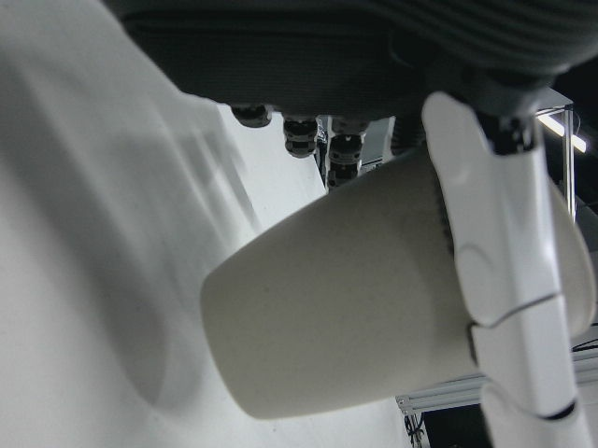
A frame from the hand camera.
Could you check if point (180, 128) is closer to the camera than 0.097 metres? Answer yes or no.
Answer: no
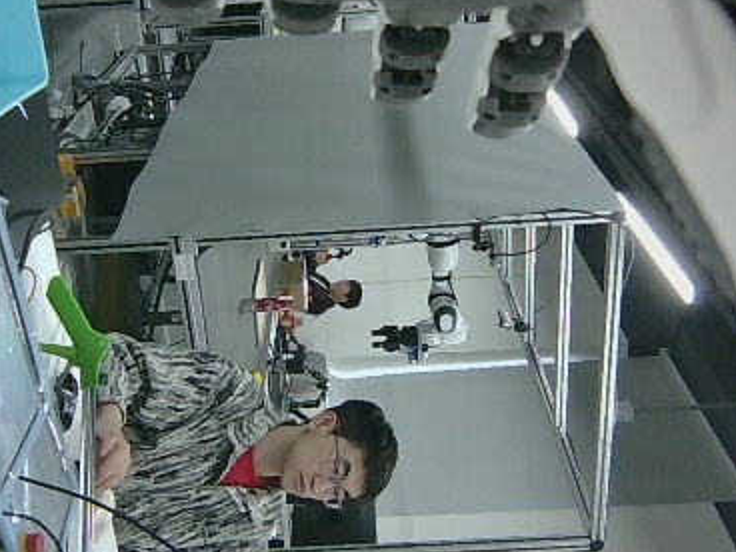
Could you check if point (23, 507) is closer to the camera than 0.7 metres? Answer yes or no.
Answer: no
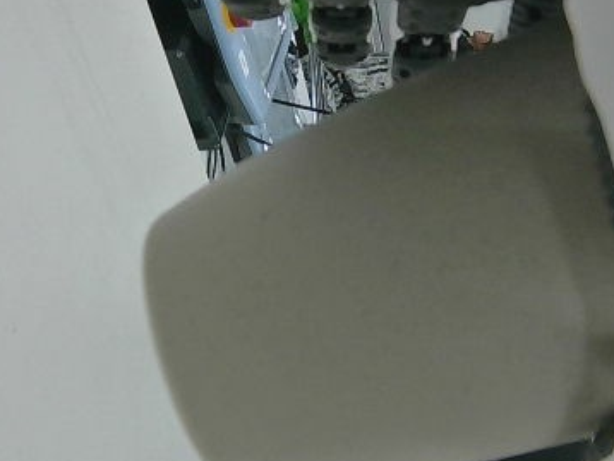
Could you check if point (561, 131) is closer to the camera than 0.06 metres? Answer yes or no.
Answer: no
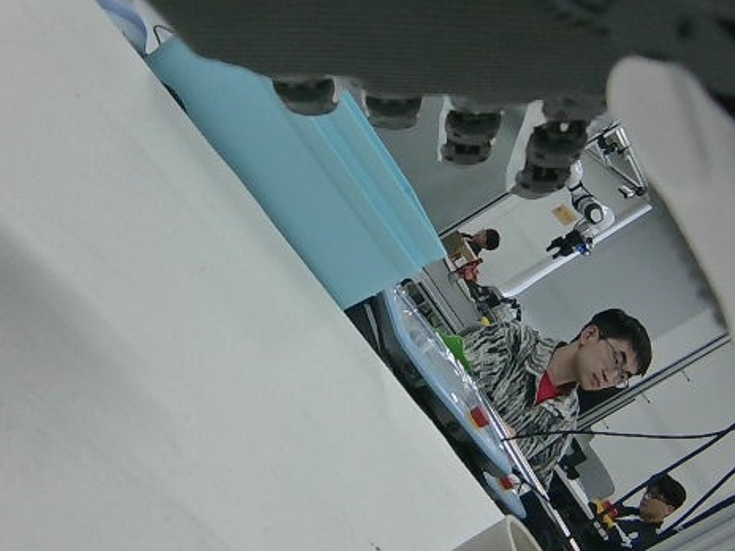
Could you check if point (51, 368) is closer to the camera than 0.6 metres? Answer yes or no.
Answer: yes
